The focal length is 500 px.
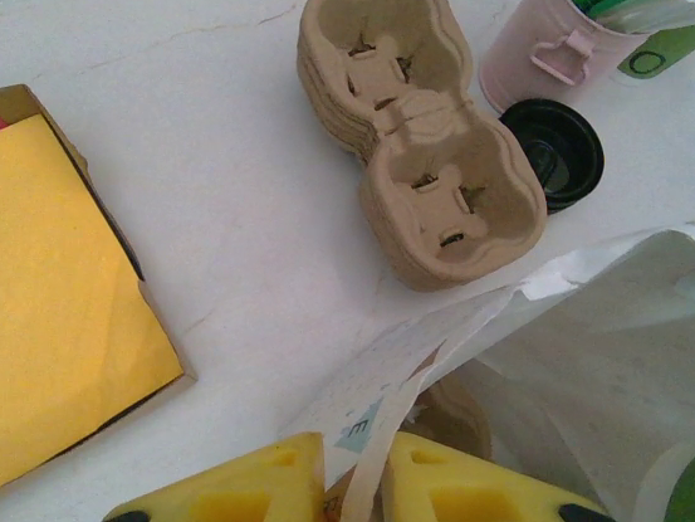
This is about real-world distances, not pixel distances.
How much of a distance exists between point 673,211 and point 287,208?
0.346 meters

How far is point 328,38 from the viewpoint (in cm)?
34.2

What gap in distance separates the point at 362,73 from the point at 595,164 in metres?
0.192

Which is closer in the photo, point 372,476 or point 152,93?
point 372,476

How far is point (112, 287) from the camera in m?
0.311

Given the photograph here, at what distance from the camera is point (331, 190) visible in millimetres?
382

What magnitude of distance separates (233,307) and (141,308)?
6.0 cm

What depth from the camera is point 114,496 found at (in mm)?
295

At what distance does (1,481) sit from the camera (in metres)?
0.272

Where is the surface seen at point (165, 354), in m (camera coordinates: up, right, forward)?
(-0.058, -0.113, 0.303)

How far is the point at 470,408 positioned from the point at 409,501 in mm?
279

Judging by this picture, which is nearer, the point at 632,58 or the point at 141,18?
the point at 141,18

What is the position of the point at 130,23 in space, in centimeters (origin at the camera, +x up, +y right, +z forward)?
(18.7, -17.1, 39.0)

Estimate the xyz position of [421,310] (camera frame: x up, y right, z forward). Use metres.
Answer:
(-0.037, 0.055, 0.369)

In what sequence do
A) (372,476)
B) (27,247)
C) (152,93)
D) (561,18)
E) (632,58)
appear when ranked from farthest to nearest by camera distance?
(632,58), (152,93), (561,18), (27,247), (372,476)

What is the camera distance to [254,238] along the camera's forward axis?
1.179ft

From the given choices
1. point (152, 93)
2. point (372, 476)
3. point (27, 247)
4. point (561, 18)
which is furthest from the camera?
point (152, 93)

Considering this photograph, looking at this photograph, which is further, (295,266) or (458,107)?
(295,266)

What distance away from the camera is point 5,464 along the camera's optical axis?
0.898 feet

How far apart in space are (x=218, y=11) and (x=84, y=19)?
102 millimetres

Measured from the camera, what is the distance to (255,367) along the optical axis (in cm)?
33.4

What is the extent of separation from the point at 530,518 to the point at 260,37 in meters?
0.422

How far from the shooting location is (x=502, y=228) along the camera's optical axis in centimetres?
33.8
